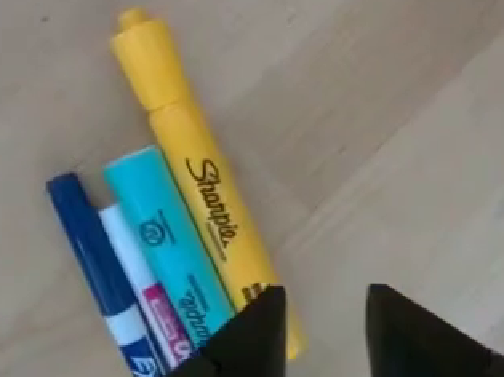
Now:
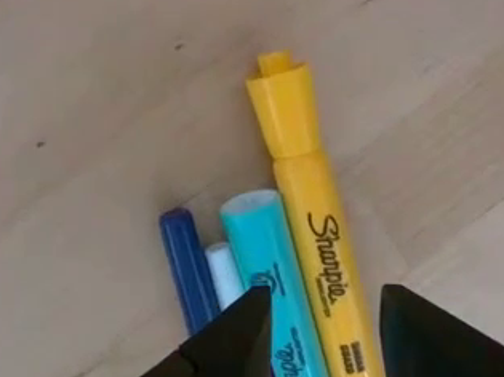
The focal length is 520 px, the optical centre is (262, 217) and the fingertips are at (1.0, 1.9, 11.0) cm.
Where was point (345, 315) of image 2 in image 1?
[240, 257]
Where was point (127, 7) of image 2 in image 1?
out of view
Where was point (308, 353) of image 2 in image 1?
[211, 300]
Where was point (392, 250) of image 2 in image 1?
[289, 197]
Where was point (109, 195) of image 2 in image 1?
out of view
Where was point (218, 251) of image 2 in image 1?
[109, 208]
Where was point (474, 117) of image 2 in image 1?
[345, 59]
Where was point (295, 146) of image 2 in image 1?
[163, 96]
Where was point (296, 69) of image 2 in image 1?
[149, 21]
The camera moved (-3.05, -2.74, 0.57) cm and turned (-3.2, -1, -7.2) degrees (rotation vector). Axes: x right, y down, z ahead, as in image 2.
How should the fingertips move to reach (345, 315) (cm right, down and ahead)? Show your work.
In image 1: (240, 257)
Lens distortion: small
With the camera's turn undone = (240, 257) rotated by (3.2, 1, 7.2) degrees = (246, 225)
Disparity in x = 246 - 345 = -99 px
Pixels from centre = 246 - 262 = -16 px
Depth = (focal length · move right - pixels from centre · move ahead) / disparity = (520 · (-3.05) - (-16) · 0.57) / (-99) = (-1586 - (-9.12)) / (-99) = -1576.88 / (-99) = 15.9 cm
Right of the camera = (x - centre x) · depth / focal length = (345 - 262) · 15.9 / 520 = 2.5 cm
Down from the camera = (y - centre y) · depth / focal length = (315 - 217) · 15.9 / 520 = 3.0 cm
Offset = (right, down, depth) - fingertips = (2.5, 3.0, 15.9) - (1.0, 1.9, 11.0) = (1.5, 1.1, 4.9) cm
If I closed now, would that point be between the fingertips? no
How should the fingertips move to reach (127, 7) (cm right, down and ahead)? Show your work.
In image 1: out of view, so can't triangulate
Depth ≈ 13.9 cm
Right of the camera = (x - centre x) · depth / focal length = (127 - 262) · 13.9 / 520 = -3.6 cm
Down from the camera = (y - centre y) · depth / focal length = (7 - 217) · 13.9 / 520 = -5.6 cm
Offset = (right, down, depth) - fingertips = (-3.6, -5.6, 13.9) - (1.0, 1.9, 11.0) = (-4.6, -7.5, 2.9) cm
If I closed now, would that point be between the fingertips? no
